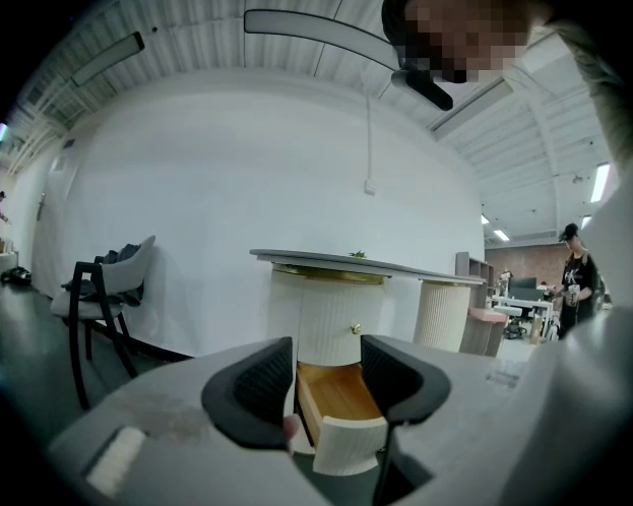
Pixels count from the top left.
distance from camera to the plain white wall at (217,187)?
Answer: 771 millimeters
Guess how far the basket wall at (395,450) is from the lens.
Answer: I don't see the basket wall anywhere in the frame.
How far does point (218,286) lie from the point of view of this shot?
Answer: 743 millimeters
